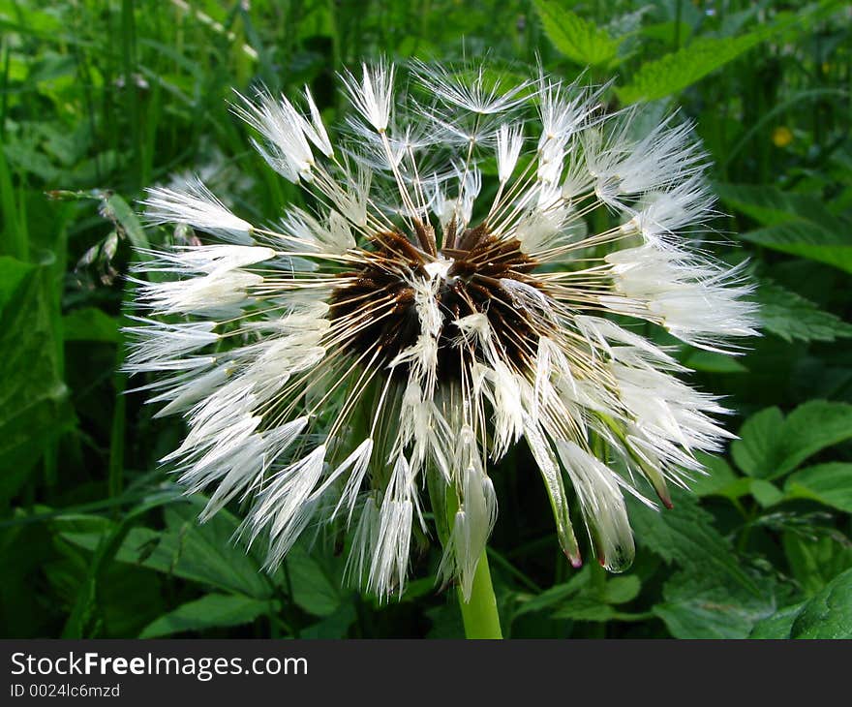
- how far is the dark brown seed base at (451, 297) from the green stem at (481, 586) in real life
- approx. 0.020 metres
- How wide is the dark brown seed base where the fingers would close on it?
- approx. 0.015 metres
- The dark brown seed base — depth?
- approx. 0.101 metres
